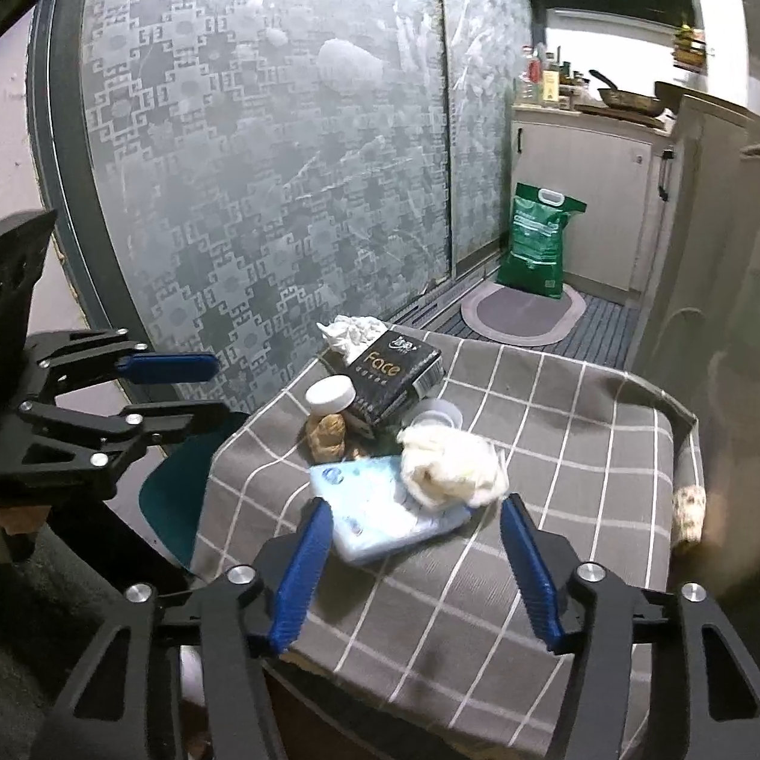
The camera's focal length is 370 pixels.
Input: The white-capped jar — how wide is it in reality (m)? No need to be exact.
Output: 0.03
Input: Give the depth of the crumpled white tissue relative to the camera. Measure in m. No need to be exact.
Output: 0.18
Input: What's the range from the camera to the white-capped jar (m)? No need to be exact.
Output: 0.22
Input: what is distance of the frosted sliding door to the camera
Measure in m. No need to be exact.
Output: 0.51
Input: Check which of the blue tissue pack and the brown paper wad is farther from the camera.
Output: brown paper wad
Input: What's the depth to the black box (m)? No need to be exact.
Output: 0.24
